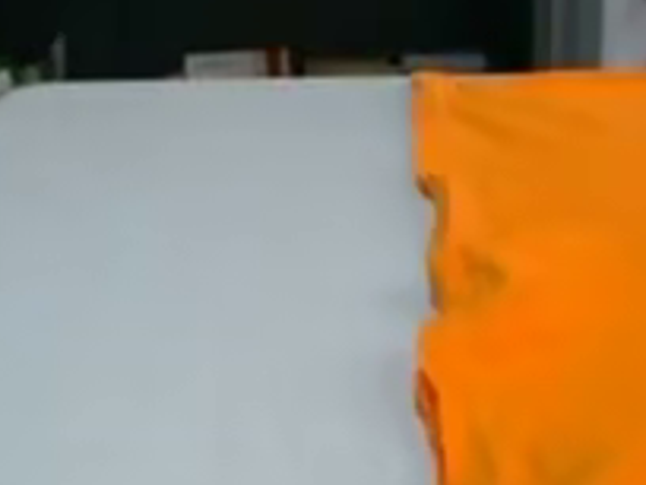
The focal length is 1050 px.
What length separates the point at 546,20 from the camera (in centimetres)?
173.3

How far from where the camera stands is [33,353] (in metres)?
0.344

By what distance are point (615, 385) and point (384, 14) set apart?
160.5cm

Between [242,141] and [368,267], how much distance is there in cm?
18.2

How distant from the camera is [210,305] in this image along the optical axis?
367 mm

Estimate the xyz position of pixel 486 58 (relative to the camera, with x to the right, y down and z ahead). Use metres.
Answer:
(0.289, -0.321, 1.828)

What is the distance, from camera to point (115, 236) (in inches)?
17.13

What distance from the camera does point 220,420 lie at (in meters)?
0.297

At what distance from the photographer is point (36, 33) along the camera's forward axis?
1902 mm

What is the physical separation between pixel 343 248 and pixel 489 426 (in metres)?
0.143

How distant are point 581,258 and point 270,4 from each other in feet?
5.065

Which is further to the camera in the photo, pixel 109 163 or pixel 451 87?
pixel 451 87

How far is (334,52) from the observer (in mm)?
1868

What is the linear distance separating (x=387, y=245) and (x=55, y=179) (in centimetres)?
18.5

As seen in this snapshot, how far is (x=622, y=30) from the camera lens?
1.502 meters

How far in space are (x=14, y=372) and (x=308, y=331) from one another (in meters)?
0.091

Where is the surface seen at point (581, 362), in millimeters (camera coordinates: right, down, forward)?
(77, 36, 303)

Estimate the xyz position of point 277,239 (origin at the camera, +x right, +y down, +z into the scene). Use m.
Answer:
(-0.017, -0.001, 0.420)

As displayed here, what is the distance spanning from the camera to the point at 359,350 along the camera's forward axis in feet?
1.078
